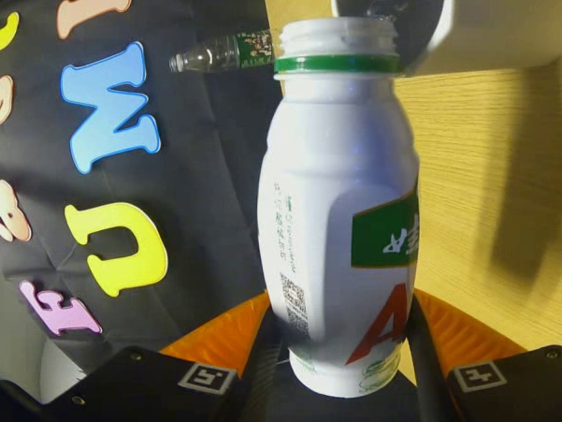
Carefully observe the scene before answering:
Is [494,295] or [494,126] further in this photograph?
[494,295]

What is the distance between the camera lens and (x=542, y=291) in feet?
0.610

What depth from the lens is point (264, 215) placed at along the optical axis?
10.1cm

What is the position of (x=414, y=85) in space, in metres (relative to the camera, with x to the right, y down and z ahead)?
(0.124, -0.137, 0.248)

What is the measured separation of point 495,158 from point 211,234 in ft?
2.400

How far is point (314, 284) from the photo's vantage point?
95 mm

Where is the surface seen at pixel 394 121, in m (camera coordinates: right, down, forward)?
(0.032, -0.030, 0.080)

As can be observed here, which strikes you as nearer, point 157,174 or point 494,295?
point 494,295

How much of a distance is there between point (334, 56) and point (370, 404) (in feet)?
3.321

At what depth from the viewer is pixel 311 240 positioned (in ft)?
0.289

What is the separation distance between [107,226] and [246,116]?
540 millimetres

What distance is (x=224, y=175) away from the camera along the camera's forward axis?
0.785 meters

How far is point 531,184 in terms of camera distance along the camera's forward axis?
0.561ft

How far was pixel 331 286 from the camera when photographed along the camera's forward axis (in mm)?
95

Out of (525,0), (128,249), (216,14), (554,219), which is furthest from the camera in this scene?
(128,249)

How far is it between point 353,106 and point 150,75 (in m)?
0.819

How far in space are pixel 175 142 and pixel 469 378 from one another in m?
0.806

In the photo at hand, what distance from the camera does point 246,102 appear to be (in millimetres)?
737

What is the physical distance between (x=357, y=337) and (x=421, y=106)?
24.9cm

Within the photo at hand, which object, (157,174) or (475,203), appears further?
(157,174)

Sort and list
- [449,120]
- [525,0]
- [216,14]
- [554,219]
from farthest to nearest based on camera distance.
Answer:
[216,14]
[449,120]
[554,219]
[525,0]

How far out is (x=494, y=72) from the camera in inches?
6.31

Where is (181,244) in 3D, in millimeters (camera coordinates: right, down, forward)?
(-279, 111, 823)
